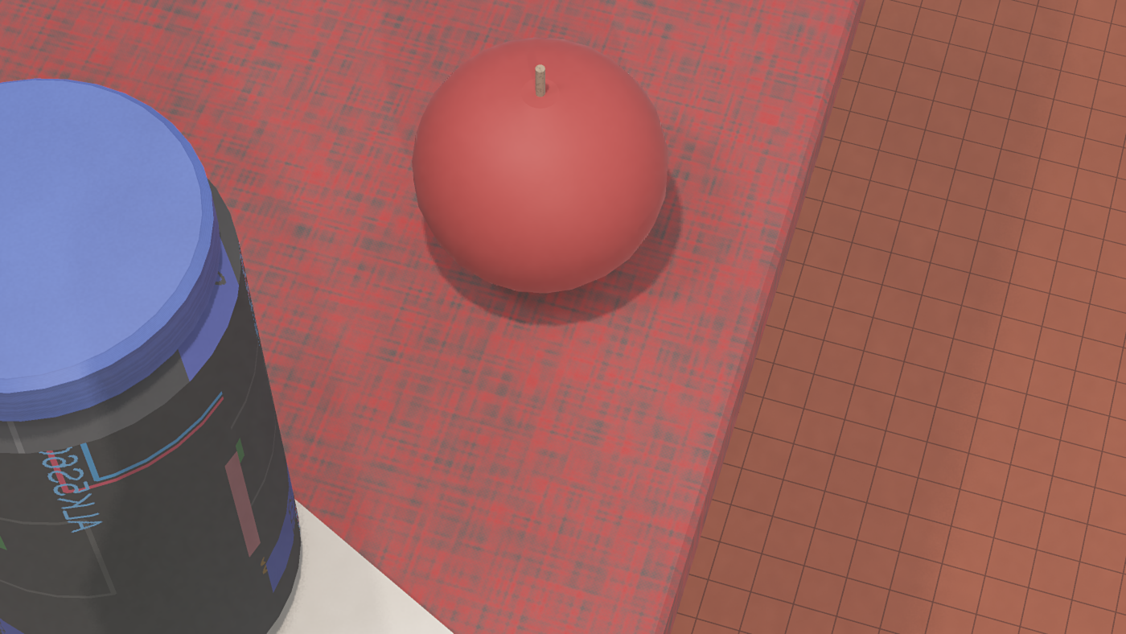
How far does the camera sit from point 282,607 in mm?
539

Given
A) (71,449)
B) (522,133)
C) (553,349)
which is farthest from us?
(553,349)

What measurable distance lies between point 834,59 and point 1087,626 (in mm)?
668

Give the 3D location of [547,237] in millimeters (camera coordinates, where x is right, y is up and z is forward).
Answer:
(-4, 20, 555)

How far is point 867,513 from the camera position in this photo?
1.259 metres

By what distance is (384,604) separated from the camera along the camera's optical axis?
548mm

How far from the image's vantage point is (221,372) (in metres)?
0.439

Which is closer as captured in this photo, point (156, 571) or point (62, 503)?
point (62, 503)

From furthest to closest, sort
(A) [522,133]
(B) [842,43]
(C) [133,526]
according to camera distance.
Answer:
1. (B) [842,43]
2. (A) [522,133]
3. (C) [133,526]

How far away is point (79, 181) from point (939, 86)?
1064mm

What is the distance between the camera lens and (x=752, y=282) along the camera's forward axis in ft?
1.973

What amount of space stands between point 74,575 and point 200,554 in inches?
1.13

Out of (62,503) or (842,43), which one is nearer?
(62,503)

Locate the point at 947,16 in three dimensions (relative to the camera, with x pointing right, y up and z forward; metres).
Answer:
(0.261, 0.204, 1.458)

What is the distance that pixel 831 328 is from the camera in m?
1.326

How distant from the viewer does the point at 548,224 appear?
553mm

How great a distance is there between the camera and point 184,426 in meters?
0.437

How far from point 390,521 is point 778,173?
0.509ft

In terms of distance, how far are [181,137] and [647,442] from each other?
0.606ft

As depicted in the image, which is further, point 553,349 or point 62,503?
point 553,349

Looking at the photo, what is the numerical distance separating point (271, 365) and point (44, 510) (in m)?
0.152

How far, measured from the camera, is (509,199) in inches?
21.69

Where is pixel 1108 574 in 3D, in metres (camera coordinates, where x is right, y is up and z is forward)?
(0.315, -0.148, 1.239)
